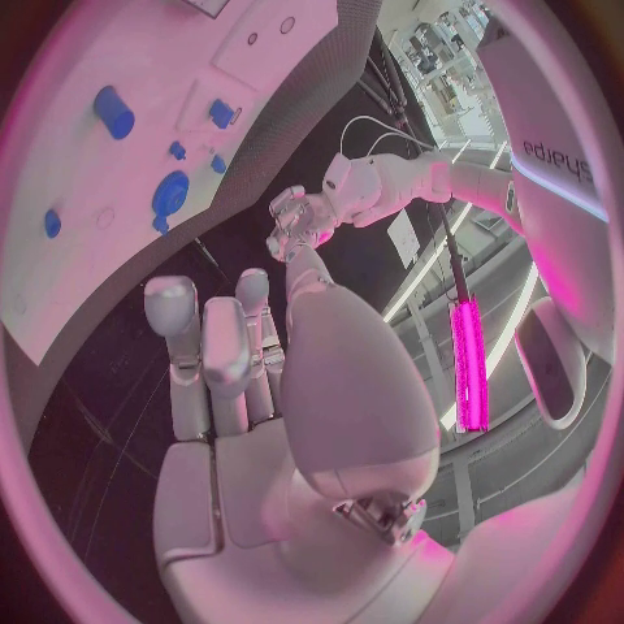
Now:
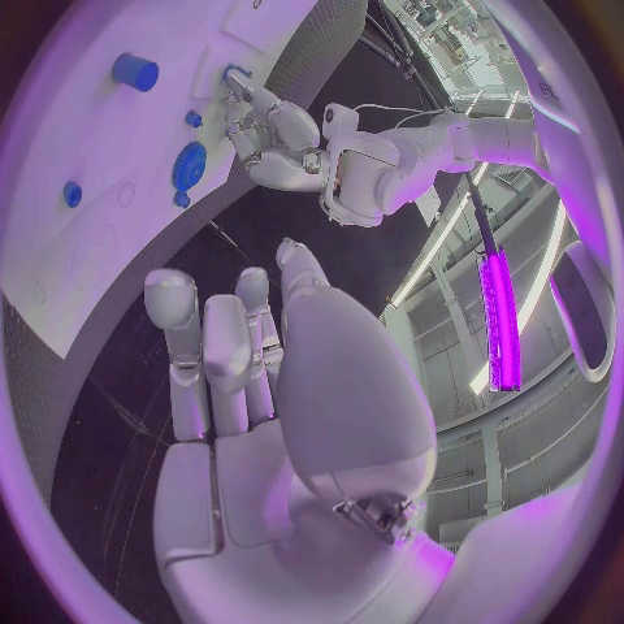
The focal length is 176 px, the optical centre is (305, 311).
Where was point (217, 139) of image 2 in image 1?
[201, 169]
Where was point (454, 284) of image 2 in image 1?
[429, 321]
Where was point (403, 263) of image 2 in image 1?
[379, 301]
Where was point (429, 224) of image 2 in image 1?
[407, 266]
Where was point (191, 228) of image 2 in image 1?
[170, 249]
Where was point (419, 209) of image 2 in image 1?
[398, 252]
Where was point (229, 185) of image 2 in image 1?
[212, 210]
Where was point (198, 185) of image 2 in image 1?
[178, 211]
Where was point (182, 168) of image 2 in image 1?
[163, 195]
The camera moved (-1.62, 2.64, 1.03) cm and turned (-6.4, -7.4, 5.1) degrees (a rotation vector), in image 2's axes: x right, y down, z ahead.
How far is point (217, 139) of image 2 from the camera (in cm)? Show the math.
Same point in image 1: (201, 169)
Lens distortion: too large to triangulate
Estimated depth ≈ 21.3 cm
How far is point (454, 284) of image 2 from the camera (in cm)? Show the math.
Same point in image 1: (429, 321)
Lens distortion: too large to triangulate
Estimated depth ≈ 245.3 cm
